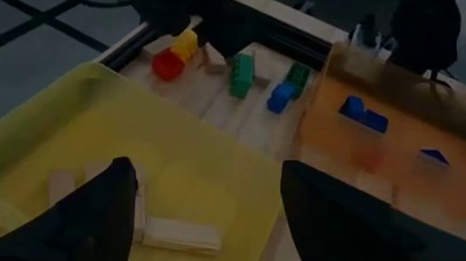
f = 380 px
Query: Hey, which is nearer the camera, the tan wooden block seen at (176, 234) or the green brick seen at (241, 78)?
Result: the tan wooden block
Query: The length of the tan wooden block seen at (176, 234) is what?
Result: 7.3 cm
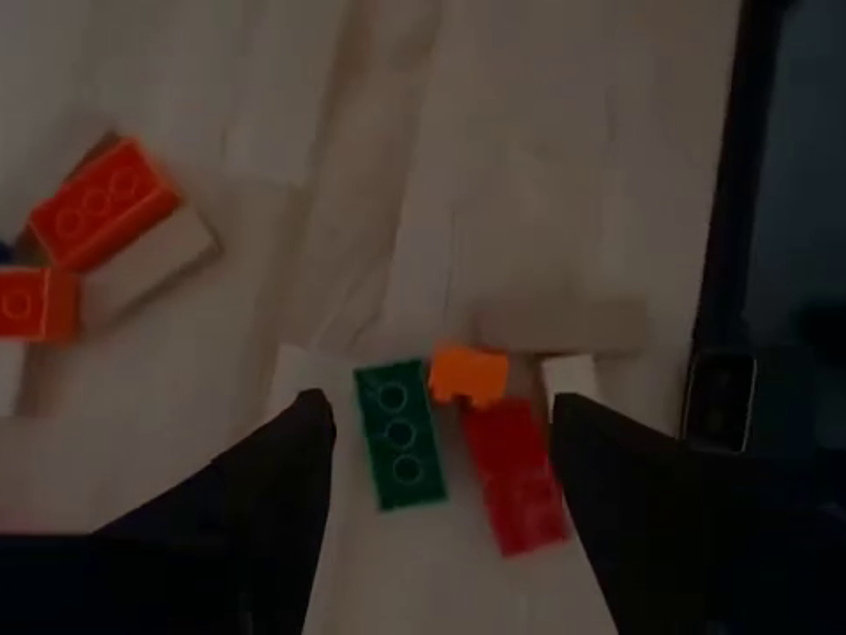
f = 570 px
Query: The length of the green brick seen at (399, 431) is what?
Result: 6.1 cm
